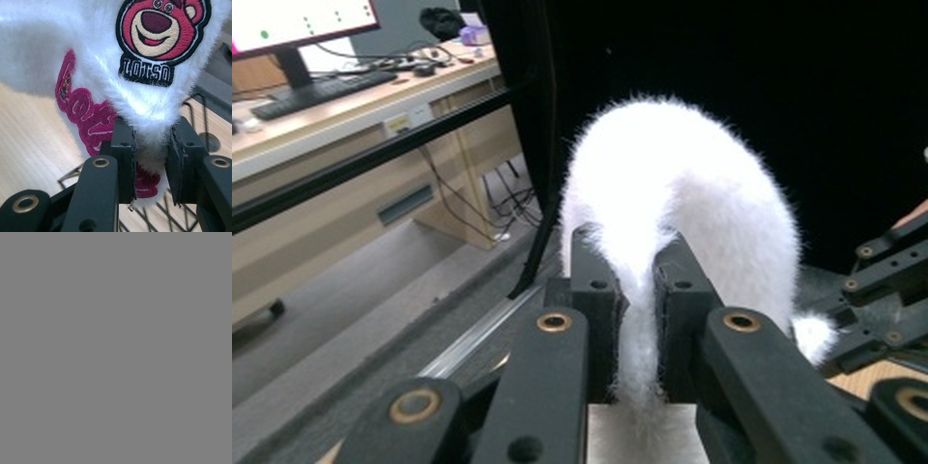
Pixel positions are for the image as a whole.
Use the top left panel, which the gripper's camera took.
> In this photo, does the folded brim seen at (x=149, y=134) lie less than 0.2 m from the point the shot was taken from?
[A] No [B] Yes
[B] Yes
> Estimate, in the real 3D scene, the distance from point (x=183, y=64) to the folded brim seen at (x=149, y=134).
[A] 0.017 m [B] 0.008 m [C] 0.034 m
[C] 0.034 m
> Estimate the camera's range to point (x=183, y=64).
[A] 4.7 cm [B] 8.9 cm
[B] 8.9 cm
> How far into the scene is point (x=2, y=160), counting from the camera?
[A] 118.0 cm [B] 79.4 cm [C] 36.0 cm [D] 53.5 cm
[C] 36.0 cm
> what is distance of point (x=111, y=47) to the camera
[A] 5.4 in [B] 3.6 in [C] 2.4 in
[B] 3.6 in
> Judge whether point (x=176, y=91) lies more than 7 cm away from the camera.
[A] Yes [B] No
[A] Yes
